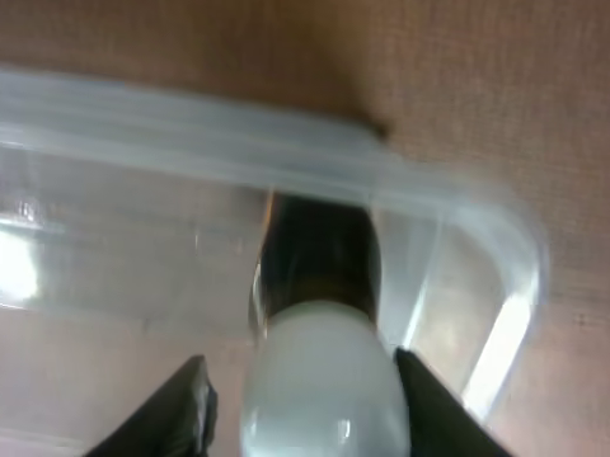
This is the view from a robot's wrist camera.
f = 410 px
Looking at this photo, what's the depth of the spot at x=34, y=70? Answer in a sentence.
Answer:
From where the picture was taken, the spot at x=34, y=70 is about 0.154 metres away.
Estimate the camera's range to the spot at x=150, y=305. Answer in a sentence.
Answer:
Looking through the camera, the spot at x=150, y=305 is about 0.198 metres away.
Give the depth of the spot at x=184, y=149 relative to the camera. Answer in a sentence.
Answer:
From where the picture was taken, the spot at x=184, y=149 is about 0.166 metres away.
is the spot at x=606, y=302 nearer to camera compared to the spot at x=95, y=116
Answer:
no
